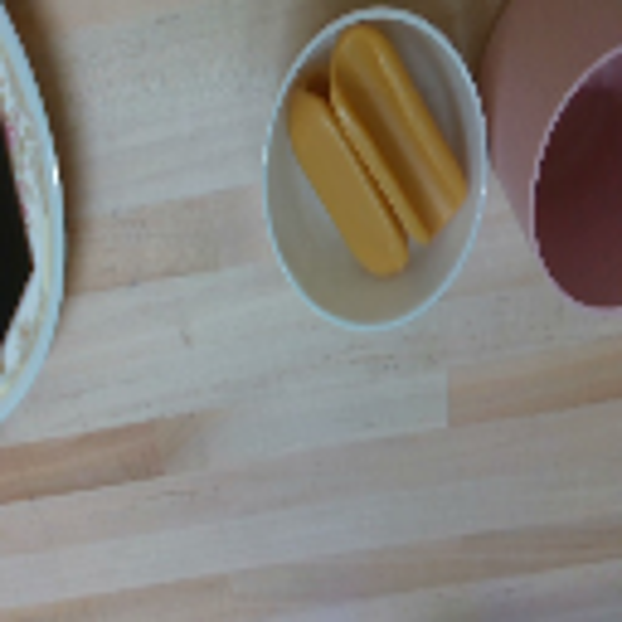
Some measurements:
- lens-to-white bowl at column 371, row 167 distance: 0.300 m
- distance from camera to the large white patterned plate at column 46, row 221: 0.309 m
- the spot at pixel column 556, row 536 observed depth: 0.394 m
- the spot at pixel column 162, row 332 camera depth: 0.348 m
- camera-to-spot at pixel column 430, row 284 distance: 0.308 m
